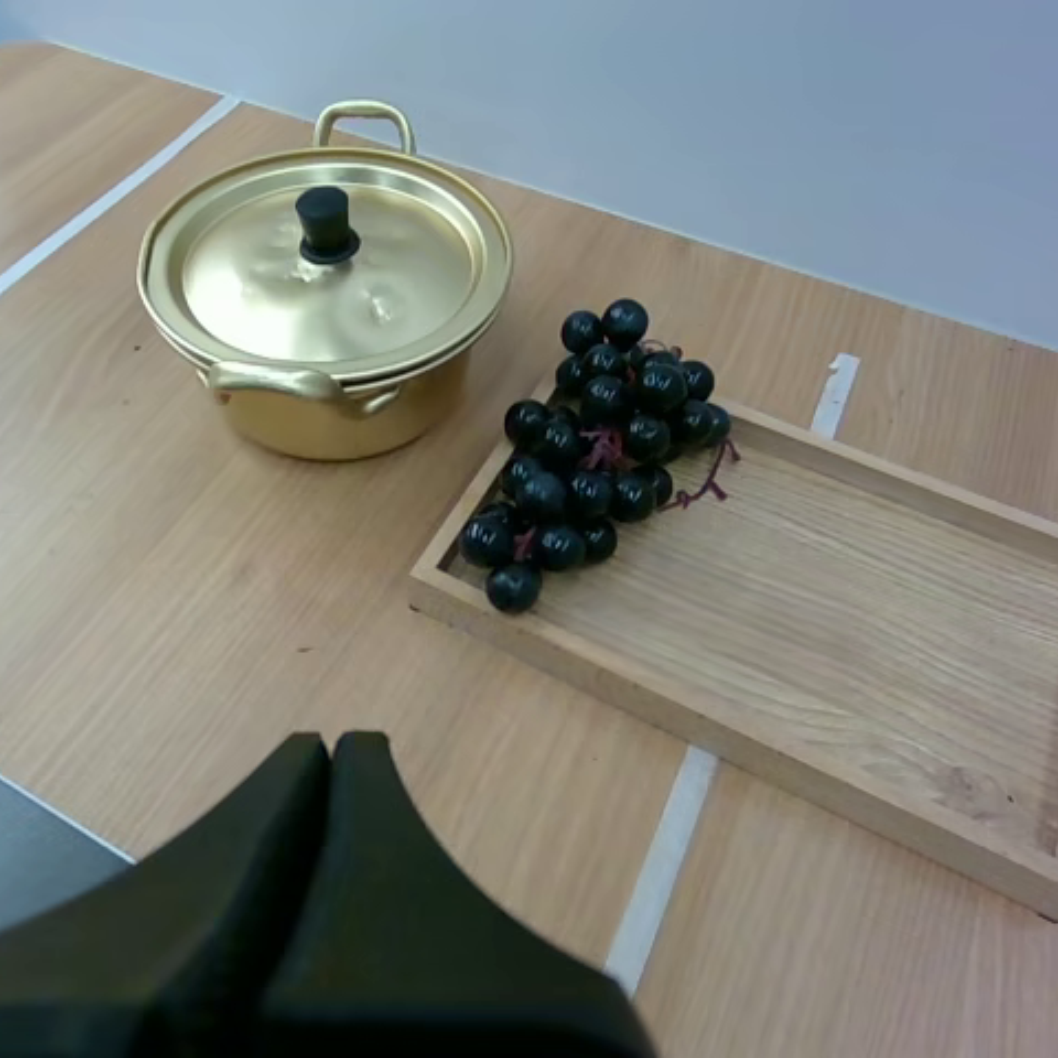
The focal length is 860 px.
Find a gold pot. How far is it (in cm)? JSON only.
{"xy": [325, 281], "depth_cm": 37.6}
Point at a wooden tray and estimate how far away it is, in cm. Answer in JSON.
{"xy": [889, 640], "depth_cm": 34.7}
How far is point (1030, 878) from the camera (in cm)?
28.3
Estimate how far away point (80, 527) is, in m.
0.390
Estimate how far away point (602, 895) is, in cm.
29.7
